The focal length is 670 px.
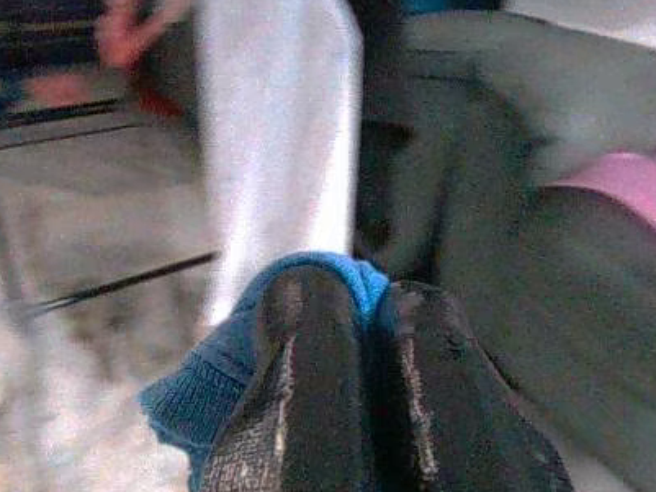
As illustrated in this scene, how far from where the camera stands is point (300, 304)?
8.4 cm

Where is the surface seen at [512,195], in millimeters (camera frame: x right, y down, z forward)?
(278, -76, 1010)

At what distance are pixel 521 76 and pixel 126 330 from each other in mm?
769

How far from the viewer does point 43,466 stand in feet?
3.004

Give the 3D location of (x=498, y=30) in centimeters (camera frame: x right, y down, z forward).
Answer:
(26.3, -33.4, 104.6)

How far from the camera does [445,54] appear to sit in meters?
1.065

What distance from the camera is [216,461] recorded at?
6.4 centimetres

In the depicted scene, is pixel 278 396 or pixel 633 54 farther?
pixel 633 54

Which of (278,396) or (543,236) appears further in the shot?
(543,236)

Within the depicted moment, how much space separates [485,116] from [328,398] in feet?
3.344

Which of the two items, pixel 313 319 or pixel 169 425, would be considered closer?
pixel 313 319

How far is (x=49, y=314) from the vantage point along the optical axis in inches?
45.92

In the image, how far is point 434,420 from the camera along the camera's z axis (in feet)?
0.214

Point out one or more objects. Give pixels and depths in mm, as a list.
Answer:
- blue cloth (226,360): 110 mm

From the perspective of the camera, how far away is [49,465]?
919mm

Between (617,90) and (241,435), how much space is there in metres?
1.066

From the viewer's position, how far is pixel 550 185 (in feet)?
3.110

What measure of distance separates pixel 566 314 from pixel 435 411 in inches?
37.71
